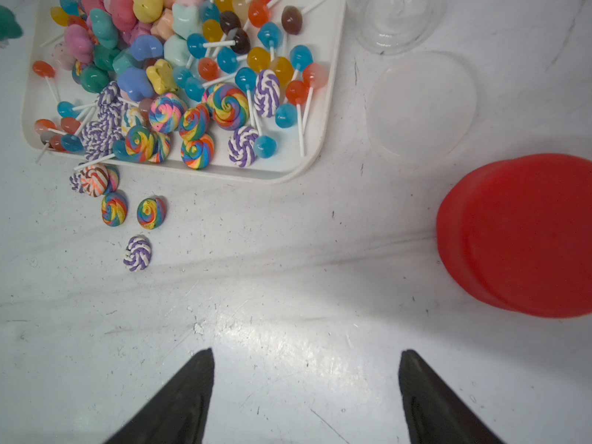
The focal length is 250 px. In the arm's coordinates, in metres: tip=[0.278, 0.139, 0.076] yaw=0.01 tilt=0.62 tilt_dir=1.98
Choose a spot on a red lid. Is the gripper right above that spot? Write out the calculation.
Red lid: pixel (553, 222)
Where the gripper would land: (334, 319)
Gap right in the image ≈ 0.097 m
Gap up in the image ≈ 0.051 m
Image right, in the arm's axes = (cos(yaw), sin(yaw)) = (cos(0.01), sin(0.01)) = (1.000, 0.010)
Image up, in the arm's axes = (-sin(yaw), cos(yaw)) = (-0.010, 1.000)
Move = gap right · image right + gap up · image up = 0.097 · (1.000, 0.010) + 0.051 · (-0.010, 1.000) = (0.096, 0.052) m
New position = tip + move = (0.278, 0.139) + (0.096, 0.052) = (0.374, 0.191) m
Distance to move = √(0.096² + 0.052²) = 0.109 m
Lined up (within 0.02 m)? 0.109 ≥ 0.02, so no
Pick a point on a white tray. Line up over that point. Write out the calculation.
White tray: pixel (321, 31)
Where the gripper would land: (334, 319)
Gap right in the image ≈ -0.005 m
Gap up in the image ≈ 0.174 m
Image right, in the arm's axes = (cos(yaw), sin(yaw)) = (cos(0.01), sin(0.01)) = (1.000, 0.010)
Image up, in the arm's axes = (-sin(yaw), cos(yaw)) = (-0.010, 1.000)
Move = gap right · image right + gap up · image up = -0.005 · (1.000, 0.010) + 0.174 · (-0.010, 1.000) = (-0.007, 0.174) m
New position = tip + move = (0.278, 0.139) + (-0.007, 0.174) = (0.271, 0.313) m
Distance to move = √((-0.007)² + 0.174²) = 0.174 m
Already lined up (within 0.02 m)? 0.174 ≥ 0.02, so no
